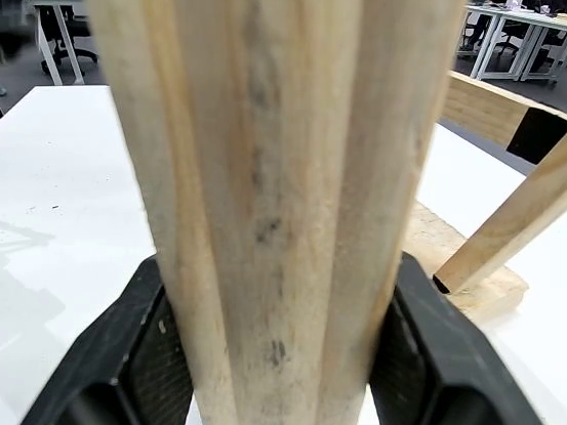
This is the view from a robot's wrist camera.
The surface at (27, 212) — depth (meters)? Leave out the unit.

0.295

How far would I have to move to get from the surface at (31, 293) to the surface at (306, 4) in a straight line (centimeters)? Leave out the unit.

25.6

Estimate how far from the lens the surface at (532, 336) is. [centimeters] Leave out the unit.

23.2

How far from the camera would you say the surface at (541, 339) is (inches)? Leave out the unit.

9.1

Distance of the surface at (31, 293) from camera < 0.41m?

yes

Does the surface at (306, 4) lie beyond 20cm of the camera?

no

